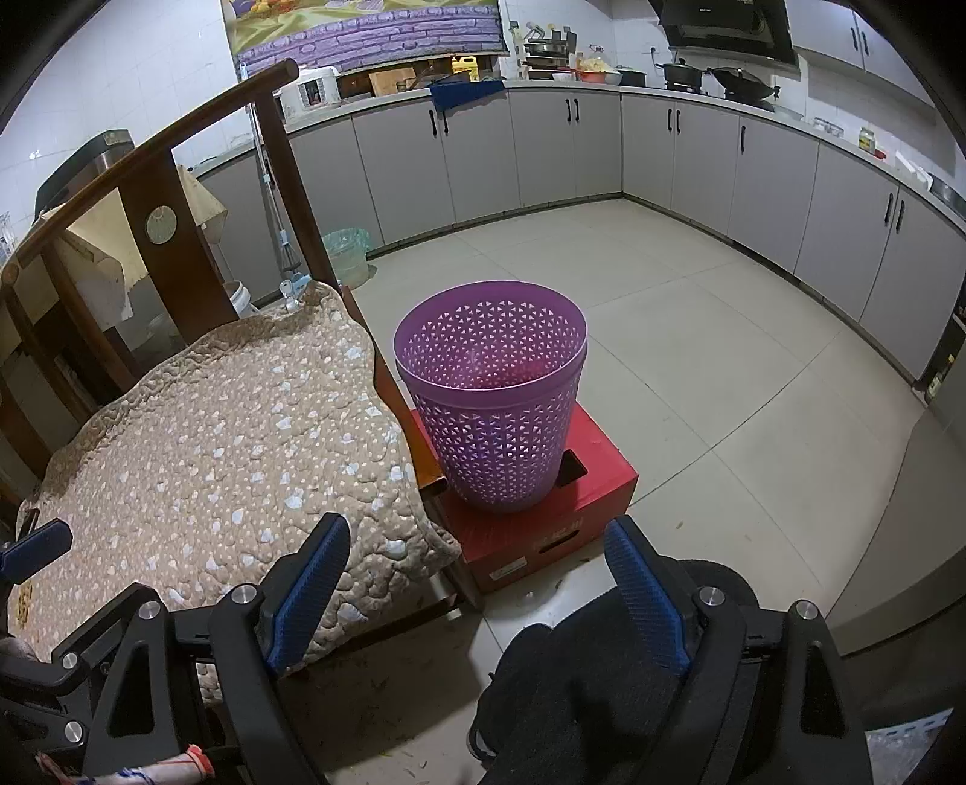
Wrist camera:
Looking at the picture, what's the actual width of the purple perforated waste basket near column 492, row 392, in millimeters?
185 millimeters or so.
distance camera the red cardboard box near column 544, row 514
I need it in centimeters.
It's 51.5 centimeters away.
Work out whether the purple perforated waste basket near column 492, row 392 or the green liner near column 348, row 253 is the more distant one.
The green liner is more distant.
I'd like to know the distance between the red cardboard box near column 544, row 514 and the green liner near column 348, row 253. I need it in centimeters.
Around 129.9 centimeters.
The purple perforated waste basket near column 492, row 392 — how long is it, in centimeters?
About 29.1 centimeters, I think.
